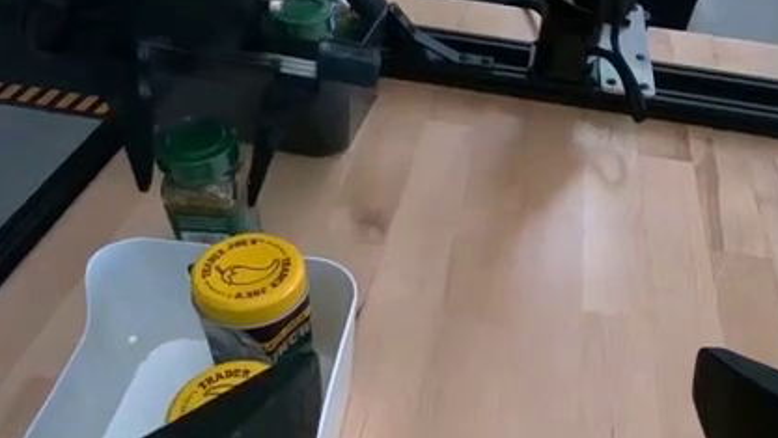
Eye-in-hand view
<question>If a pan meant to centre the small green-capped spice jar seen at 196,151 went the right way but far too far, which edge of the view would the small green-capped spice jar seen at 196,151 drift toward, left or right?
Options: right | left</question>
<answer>right</answer>
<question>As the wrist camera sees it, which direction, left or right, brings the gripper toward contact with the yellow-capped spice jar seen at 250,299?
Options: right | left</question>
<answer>left</answer>
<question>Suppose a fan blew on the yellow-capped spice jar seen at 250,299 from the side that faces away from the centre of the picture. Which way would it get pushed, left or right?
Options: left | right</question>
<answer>right</answer>
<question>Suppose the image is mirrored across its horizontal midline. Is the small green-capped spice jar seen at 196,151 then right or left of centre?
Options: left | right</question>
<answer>left</answer>
